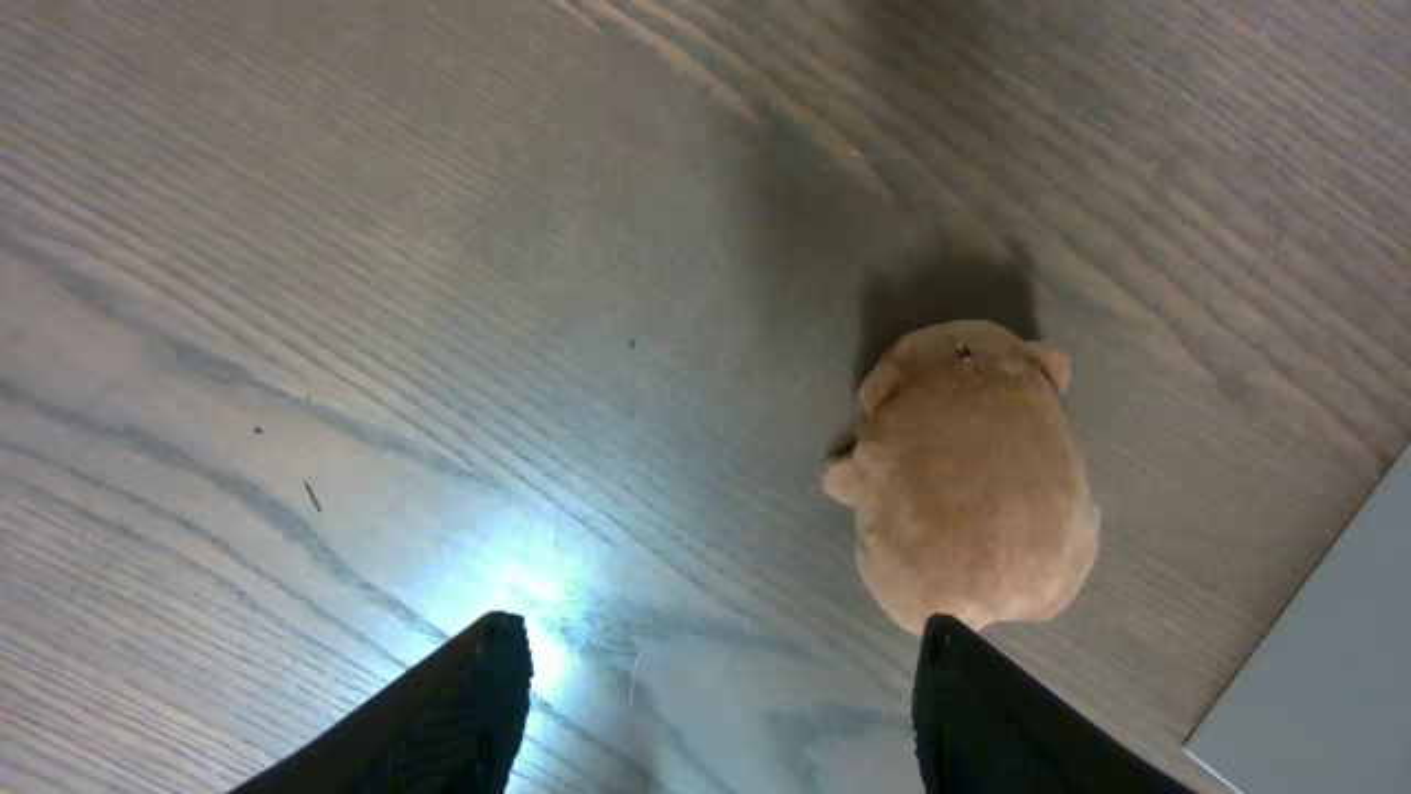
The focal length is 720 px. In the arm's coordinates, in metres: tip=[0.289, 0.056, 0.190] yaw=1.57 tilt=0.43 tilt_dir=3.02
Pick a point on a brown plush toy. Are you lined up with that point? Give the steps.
Brown plush toy: pixel (957, 477)
Going straight down, the gripper lands at: (681, 466)
Error right in the image: about 0.084 m
Error up in the image: about 0.007 m
Image right, in the arm's axes = (cos(yaw), sin(yaw)) = (cos(1.57), sin(1.57)) = (0.001, 1.000)
Image up, in the arm's axes = (-sin(yaw), cos(yaw)) = (-1.000, 0.001)
Move = error right * image right + error up * image up = 0.084 * (0.001, 1.000) + 0.007 * (-1.000, 0.001) = (-0.007, 0.084) m
Target = tip + move = (0.289, 0.056) + (-0.007, 0.084) = (0.282, 0.140) m
Length of the move = sqrt((-0.007)^2 + 0.084^2) = 0.084 m
Lined up (within 0.02 m)? 0.084 >= 0.02, so no
